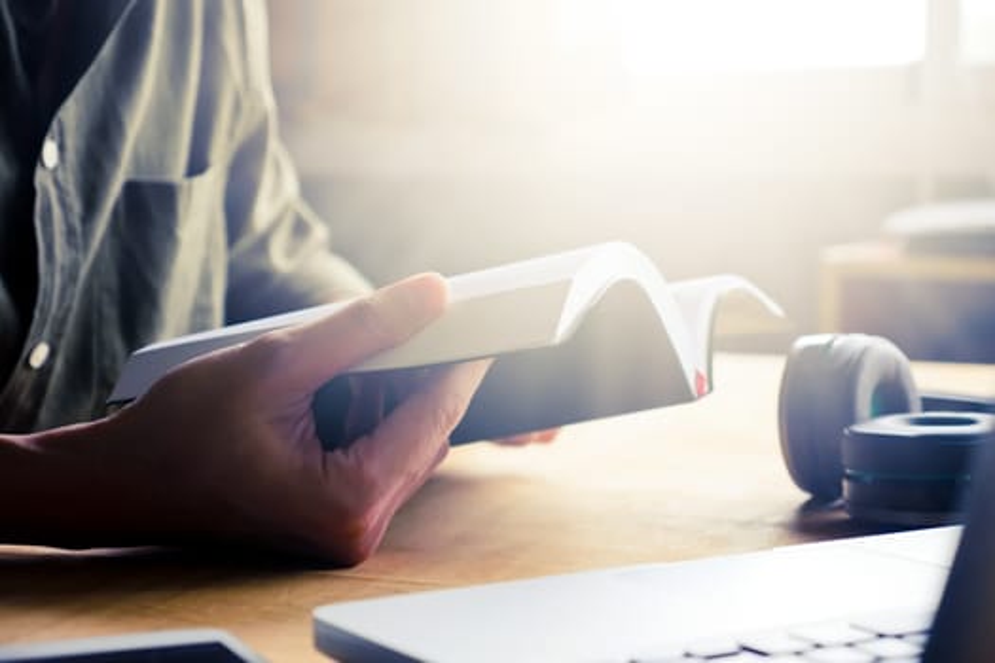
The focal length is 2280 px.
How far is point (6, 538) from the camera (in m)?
0.91
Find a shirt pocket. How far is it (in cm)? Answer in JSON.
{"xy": [165, 258], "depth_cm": 137.8}
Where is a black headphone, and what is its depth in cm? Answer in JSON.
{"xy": [876, 430], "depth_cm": 94.7}
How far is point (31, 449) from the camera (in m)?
0.90
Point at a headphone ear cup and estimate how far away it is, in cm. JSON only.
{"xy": [836, 402], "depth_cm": 98.5}
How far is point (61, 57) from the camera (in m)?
1.30
